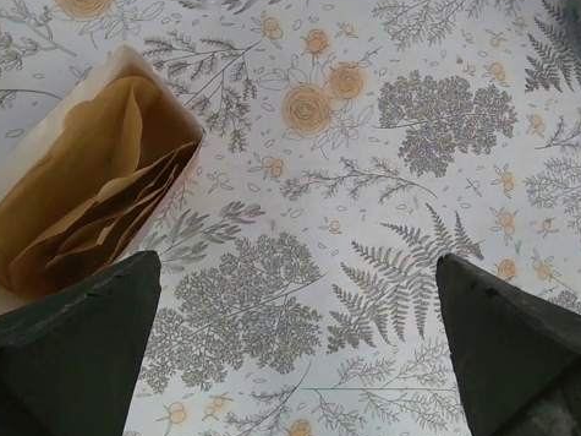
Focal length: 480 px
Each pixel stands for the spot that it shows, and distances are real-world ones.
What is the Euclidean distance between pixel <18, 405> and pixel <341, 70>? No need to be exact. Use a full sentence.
Pixel <18, 405> and pixel <341, 70> sit about 35 cm from each other.
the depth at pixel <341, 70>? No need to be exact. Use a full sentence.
Looking through the camera, pixel <341, 70> is about 38 cm away.
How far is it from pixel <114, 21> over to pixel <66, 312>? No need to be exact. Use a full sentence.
The distance from pixel <114, 21> to pixel <66, 312> is 31 cm.
